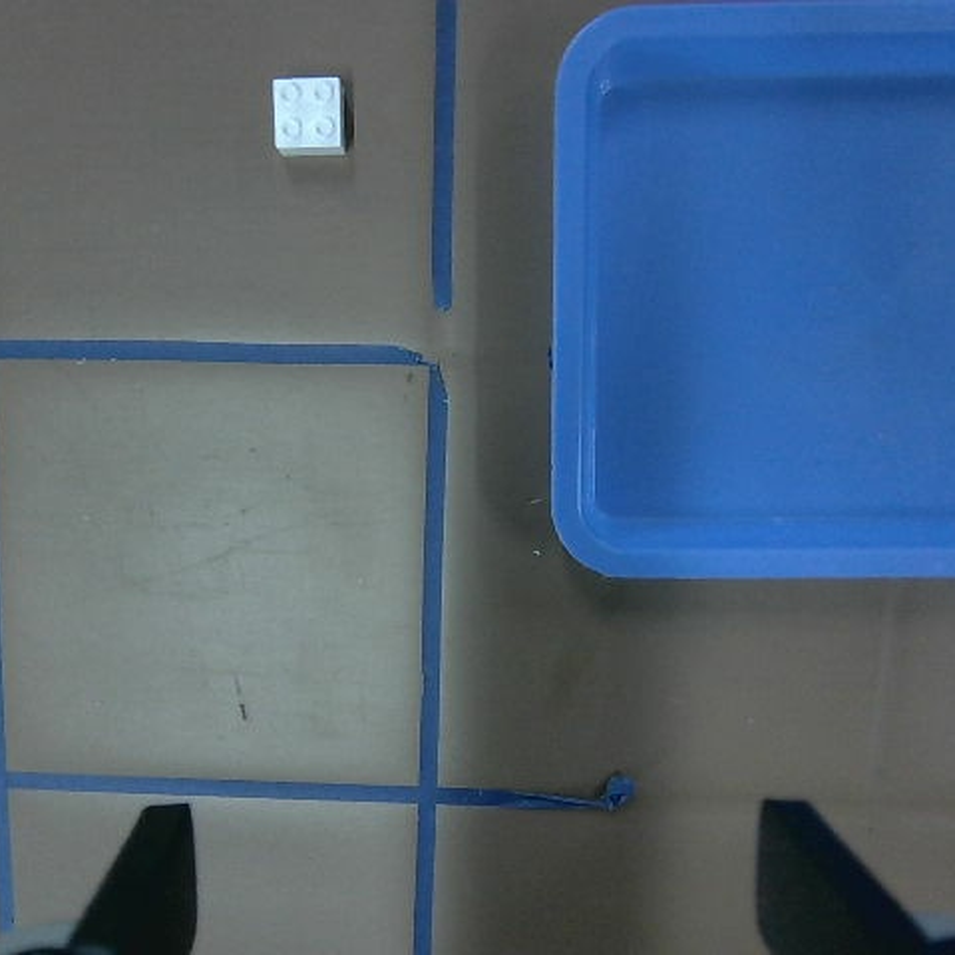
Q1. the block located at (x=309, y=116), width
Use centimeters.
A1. 3.8cm

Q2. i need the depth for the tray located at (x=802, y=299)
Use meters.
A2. The tray located at (x=802, y=299) sits about 0.458m away.

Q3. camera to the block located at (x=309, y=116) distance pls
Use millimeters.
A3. 448mm, roughly.

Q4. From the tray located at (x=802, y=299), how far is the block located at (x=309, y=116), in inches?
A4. Somewhere around 10.2in.

